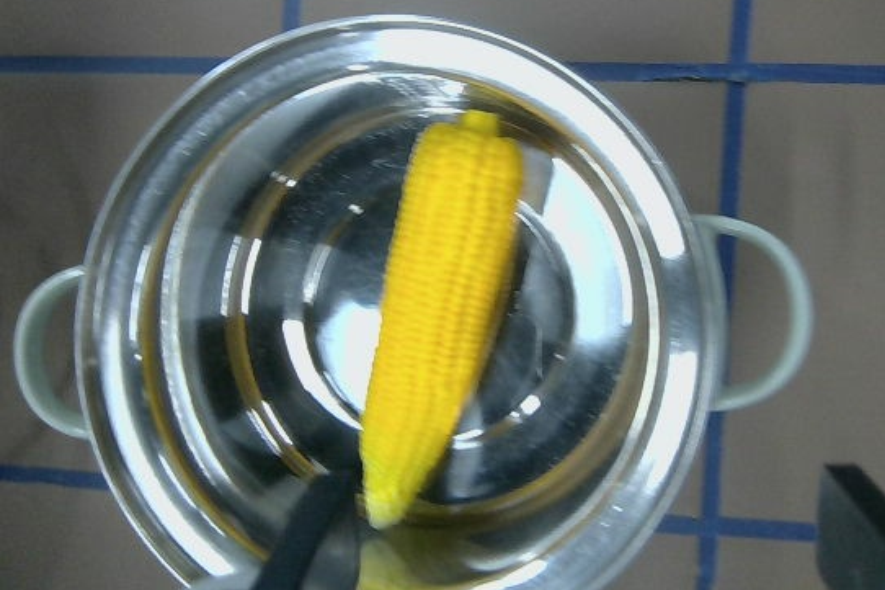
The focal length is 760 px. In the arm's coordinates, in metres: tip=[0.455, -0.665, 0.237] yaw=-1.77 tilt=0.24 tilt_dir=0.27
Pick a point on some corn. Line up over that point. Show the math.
Corn: at (443, 311)
Where the gripper would land: (601, 389)
Error right in the image ~ -0.062 m
Error up in the image ~ 0.034 m
Image right, in the arm's axes = (cos(yaw), sin(yaw)) = (cos(-1.77), sin(-1.77)) = (-0.198, -0.980)
Image up, in the arm's axes = (-sin(yaw), cos(yaw)) = (0.980, -0.198)
Move = error right * image right + error up * image up = -0.062 * (-0.198, -0.980) + 0.034 * (0.980, -0.198) = (0.046, 0.054) m
Goal = tip + move = (0.455, -0.665) + (0.046, 0.054) = (0.501, -0.611) m
Length of the move = sqrt(0.046**2 + 0.054**2) = 0.071 m
Already lined up (within 0.02 m)? 0.071 >= 0.02, so no
